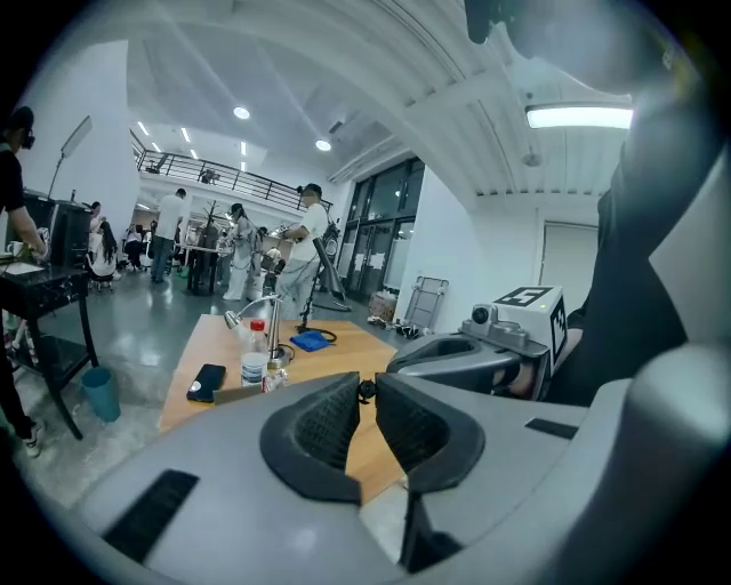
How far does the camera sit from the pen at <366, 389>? 9.7cm.
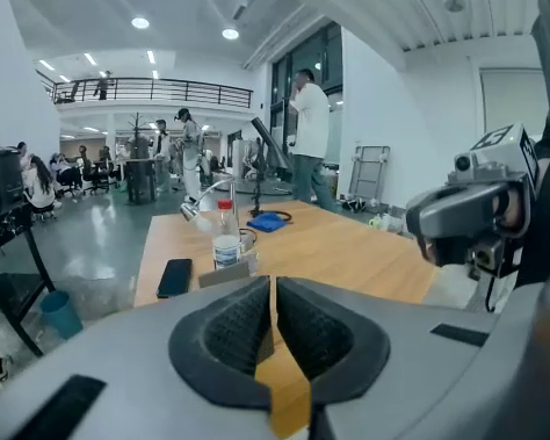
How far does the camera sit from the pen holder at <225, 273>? 25.6cm.
